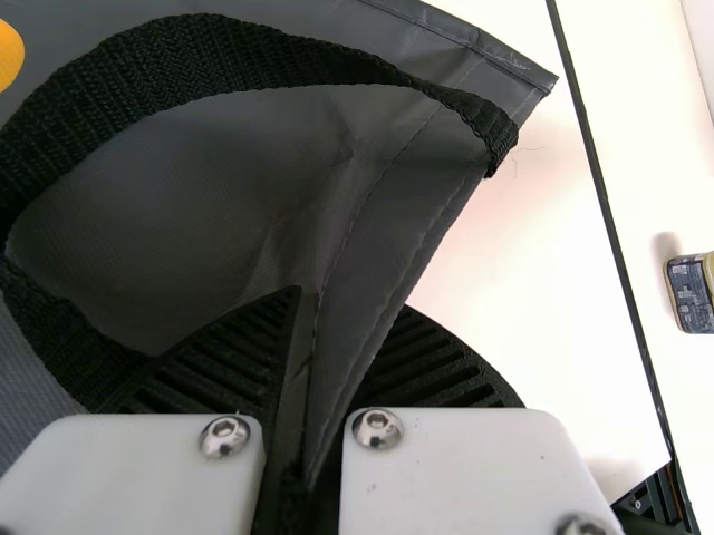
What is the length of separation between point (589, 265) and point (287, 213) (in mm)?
372

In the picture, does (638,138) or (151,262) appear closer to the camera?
(151,262)

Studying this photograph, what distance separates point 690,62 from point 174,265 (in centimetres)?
76.9

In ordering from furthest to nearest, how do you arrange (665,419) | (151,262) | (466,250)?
1. (665,419)
2. (466,250)
3. (151,262)

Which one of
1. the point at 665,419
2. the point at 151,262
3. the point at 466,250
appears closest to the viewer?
the point at 151,262

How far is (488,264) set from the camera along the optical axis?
15.48 inches

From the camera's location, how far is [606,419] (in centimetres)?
44.2

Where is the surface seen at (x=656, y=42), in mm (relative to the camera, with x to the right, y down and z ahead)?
(412, -300, 592)

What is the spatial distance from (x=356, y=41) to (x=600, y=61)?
40.5cm

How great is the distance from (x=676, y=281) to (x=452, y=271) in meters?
0.329

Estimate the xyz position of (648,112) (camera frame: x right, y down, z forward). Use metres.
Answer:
(0.378, -0.193, 0.558)

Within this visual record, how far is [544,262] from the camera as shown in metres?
0.427

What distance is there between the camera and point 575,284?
0.443m

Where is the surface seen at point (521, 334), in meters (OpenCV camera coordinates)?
(0.152, 0.068, 0.400)

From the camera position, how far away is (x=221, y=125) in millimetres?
205

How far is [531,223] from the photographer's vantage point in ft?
1.400

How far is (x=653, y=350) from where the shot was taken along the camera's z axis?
1.625 feet

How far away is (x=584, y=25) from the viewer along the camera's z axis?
1.706 ft

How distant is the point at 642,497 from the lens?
1.476 ft

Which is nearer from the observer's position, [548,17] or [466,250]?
[466,250]

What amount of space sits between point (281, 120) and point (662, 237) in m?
0.520

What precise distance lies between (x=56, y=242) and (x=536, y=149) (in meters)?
0.424
